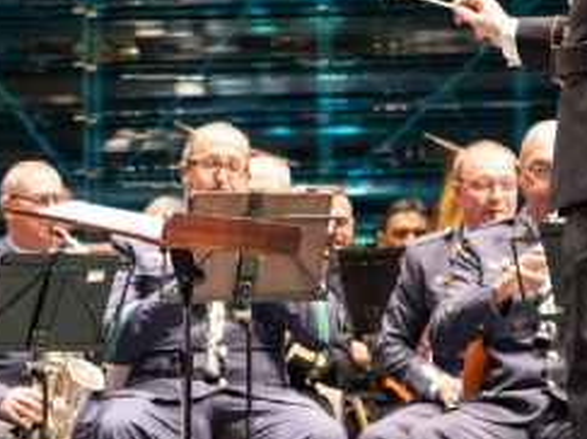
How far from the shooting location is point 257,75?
1859 cm

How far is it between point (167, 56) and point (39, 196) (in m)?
4.11

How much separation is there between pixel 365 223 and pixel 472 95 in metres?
0.71

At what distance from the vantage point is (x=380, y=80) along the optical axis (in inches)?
728

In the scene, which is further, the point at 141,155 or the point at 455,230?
the point at 141,155

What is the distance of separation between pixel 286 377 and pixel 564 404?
0.96 meters

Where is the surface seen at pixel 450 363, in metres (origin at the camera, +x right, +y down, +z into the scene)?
(0.49, 0.45, 13.52)

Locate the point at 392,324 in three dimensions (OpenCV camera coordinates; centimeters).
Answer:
(31, 33, 1336)

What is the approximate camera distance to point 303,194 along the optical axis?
38.9 ft

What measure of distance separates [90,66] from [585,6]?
1142 cm

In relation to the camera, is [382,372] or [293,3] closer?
[382,372]

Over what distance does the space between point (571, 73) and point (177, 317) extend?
5582mm

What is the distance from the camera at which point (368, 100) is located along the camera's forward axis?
1851 centimetres

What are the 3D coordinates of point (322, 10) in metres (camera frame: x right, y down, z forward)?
(0.12, -0.90, 18.58)

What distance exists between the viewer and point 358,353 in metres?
15.3

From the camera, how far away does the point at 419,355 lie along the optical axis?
1346 centimetres

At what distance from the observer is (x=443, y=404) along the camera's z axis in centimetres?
1299

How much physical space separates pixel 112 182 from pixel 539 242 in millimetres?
6110

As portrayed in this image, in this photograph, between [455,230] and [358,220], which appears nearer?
[455,230]

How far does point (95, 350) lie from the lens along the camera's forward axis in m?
13.6

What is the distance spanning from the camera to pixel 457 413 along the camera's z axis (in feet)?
41.0
